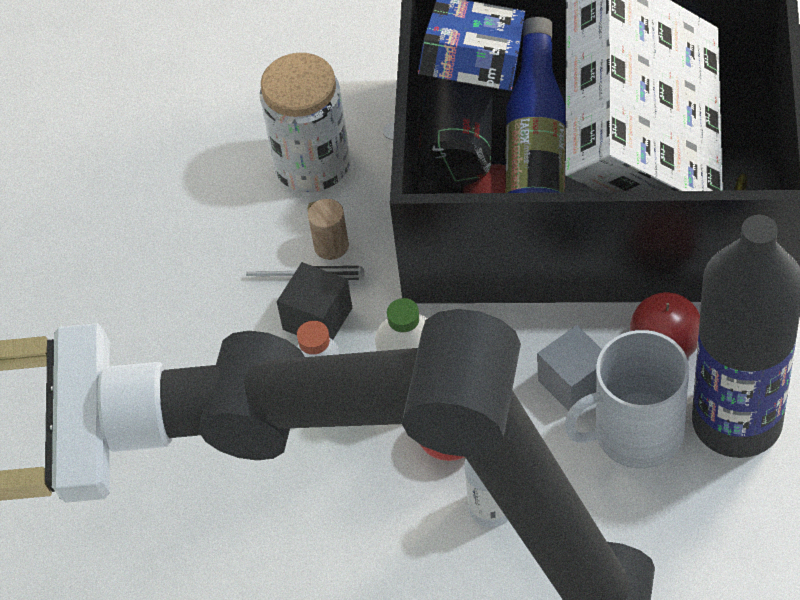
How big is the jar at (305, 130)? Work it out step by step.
Actual size ≈ 15.4 cm
Edges: (293, 53), (316, 191)
Apparent size = √((316 - 293)² + (191 - 53)²) = 140 px
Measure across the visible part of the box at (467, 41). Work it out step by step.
Actual size ≈ 9.1 cm
Edges: (425, 34), (518, 50)
Apparent size = √((518 - 425)² + (50 - 34)²) = 94 px
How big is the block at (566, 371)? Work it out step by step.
Actual size ≈ 6.6 cm
Edges: (548, 390), (595, 344)
Apparent size = √((595 - 548)² + (390 - 344)²) = 66 px
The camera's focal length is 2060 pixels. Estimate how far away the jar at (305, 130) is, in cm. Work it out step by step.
Distance = focal length · actual size / apparent size = 2060 · 15.4 / 140 = 226.6 cm
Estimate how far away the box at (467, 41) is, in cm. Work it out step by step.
Distance = focal length · actual size / apparent size = 2060 · 9.1 / 94 = 199.4 cm
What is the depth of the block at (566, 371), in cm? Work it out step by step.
Distance = focal length · actual size / apparent size = 2060 · 6.6 / 66 = 206.0 cm
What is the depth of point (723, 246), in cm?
199.4
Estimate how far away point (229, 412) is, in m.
1.594
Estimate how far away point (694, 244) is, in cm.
199.3
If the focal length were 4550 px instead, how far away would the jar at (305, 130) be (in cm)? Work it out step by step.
Distance = focal length · actual size / apparent size = 4550 · 15.4 / 140 = 500.5 cm
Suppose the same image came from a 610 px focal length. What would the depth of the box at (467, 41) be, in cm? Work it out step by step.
Distance = focal length · actual size / apparent size = 610 · 9.1 / 94 = 59.1 cm
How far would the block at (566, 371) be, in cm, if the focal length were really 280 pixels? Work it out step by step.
Distance = focal length · actual size / apparent size = 280 · 6.6 / 66 = 28.0 cm
